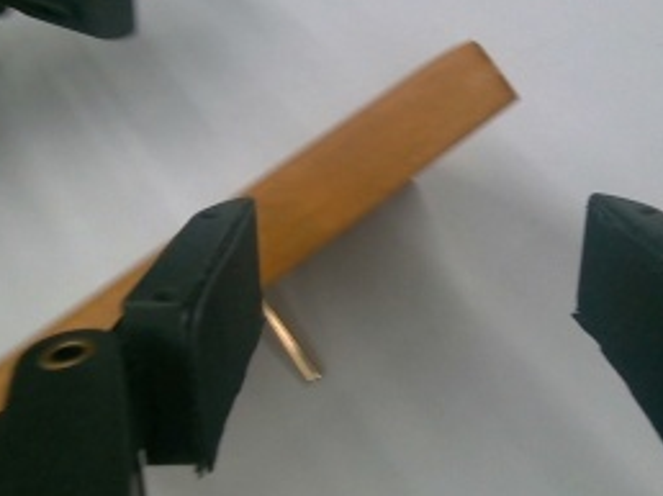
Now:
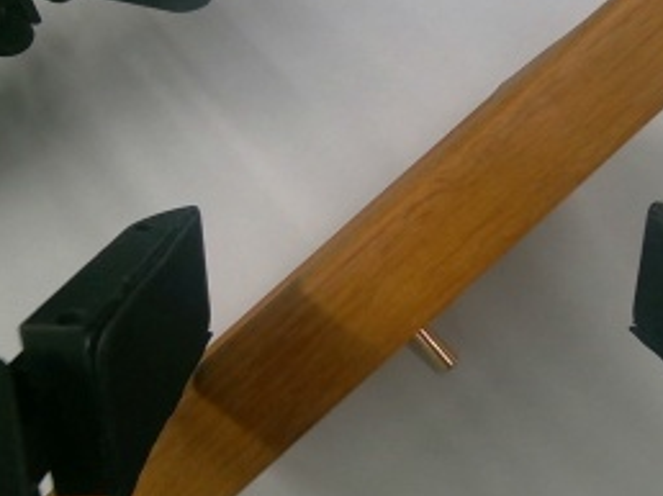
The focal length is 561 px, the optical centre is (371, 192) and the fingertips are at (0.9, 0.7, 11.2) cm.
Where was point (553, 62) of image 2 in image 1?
[378, 105]
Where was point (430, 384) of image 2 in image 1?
[295, 397]
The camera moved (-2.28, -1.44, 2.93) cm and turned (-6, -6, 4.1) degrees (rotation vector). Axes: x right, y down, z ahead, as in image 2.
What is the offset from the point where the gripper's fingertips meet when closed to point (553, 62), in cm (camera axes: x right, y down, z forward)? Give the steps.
Match in image 1: (378, 105)
Lens distortion: small
Without the rotation = (378, 105) rotated by (6, 6, -4.1) degrees = (429, 40)
Disparity in x = 429 - 553 = -124 px
Pixels from centre = 429 - 371 = 58 px
Depth = (focal length * move right - pixels from centre * move ahead) / disparity = (561 * (-2.28) - 58 * 2.93) / (-124) = (-1279.08 - 169.94) / (-124) = -1449.02 / (-124) = 11.7 cm
Right of the camera = (x - centre x) * depth / focal length = (553 - 371) * 11.7 / 561 = 3.8 cm
Down from the camera = (y - centre y) * depth / focal length = (62 - 192) * 11.7 / 561 = -2.7 cm
From the fingertips = (right, down, depth) - fingertips = (3.8, -2.7, 11.7) - (0.9, 0.7, 11.2) = (2.9, -3.4, 0.5) cm
Would the fingertips close on that exact spot? no
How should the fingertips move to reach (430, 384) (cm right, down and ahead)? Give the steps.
Match in image 1: (295, 397)
Lens distortion: small
Without the rotation = (295, 397) rotated by (6, 6, -4.1) degrees = (368, 334)
Disparity in x = 368 - 430 = -62 px
Pixels from centre = 368 - 371 = -3 px
Depth = (focal length * move right - pixels from centre * move ahead) / disparity = (561 * (-2.28) - (-3) * 2.93) / (-62) = (-1279.08 - (-8.79)) / (-62) = -1270.29 / (-62) = 20.5 cm
Right of the camera = (x - centre x) * depth / focal length = (430 - 371) * 20.5 / 561 = 2.2 cm
Down from the camera = (y - centre y) * depth / focal length = (384 - 192) * 20.5 / 561 = 7.0 cm
From the fingertips = (right, down, depth) - fingertips = (2.2, 7.0, 20.5) - (0.9, 0.7, 11.2) = (1.3, 6.3, 9.3) cm
Would the fingertips close on that exact spot? no
